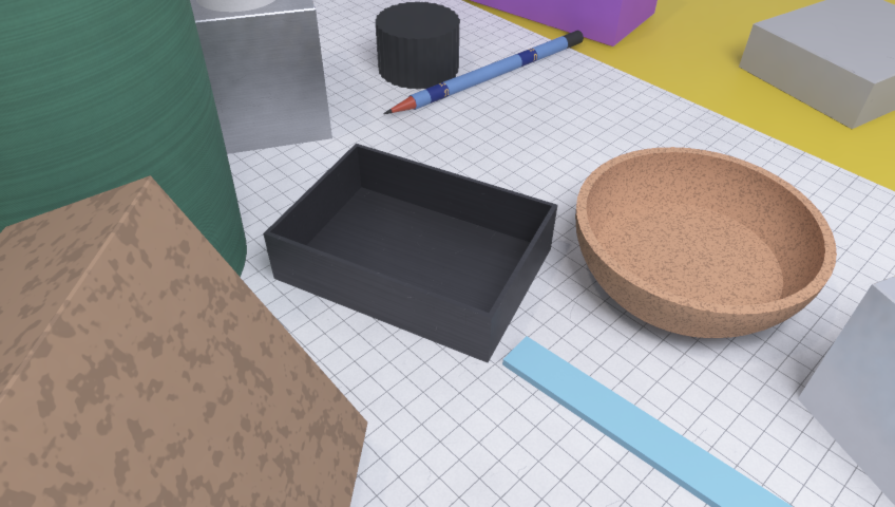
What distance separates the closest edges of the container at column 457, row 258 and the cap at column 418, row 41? 9.0 cm
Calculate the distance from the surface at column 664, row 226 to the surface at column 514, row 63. 15.1 cm
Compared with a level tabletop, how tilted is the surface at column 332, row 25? 0°
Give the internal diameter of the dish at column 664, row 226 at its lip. 8.7 cm
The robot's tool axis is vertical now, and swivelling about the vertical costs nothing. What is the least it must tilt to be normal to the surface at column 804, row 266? 69°
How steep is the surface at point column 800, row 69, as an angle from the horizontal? 90°
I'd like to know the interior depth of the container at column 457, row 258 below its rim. 2.3 cm
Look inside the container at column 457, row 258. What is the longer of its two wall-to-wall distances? 9.0 cm
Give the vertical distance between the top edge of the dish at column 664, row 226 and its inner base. 2.1 cm
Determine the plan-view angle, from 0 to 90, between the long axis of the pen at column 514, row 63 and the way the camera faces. 52°
